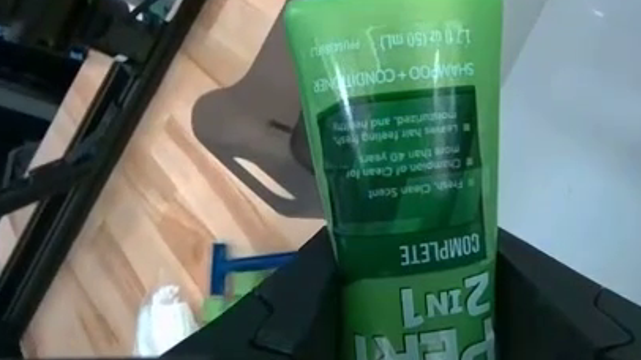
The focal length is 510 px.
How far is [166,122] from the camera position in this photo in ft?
1.699

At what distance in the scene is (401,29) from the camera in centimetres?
7.5

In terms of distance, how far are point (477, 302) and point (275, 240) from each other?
0.307 metres

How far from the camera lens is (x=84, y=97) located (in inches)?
25.36

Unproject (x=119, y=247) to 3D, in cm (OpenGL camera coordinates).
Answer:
(-19.2, -6.4, -51.9)

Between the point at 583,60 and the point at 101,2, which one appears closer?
the point at 583,60

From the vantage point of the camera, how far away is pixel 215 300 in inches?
15.17

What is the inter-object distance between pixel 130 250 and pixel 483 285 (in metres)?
0.472

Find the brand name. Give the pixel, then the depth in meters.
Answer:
(398,343), 0.082 meters

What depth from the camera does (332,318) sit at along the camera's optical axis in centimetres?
8.2

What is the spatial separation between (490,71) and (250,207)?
341 mm

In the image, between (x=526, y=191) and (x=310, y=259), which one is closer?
(x=310, y=259)

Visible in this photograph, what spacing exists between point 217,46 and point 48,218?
0.282 m

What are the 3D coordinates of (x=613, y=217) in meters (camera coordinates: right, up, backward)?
(0.141, -0.018, -0.235)

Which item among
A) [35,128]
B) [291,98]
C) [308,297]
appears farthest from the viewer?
[35,128]

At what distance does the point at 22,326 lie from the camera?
601 mm

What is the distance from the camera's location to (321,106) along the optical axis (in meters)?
0.082

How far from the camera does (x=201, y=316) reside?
16.36 inches

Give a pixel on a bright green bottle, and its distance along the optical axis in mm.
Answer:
[398,169], 78 mm
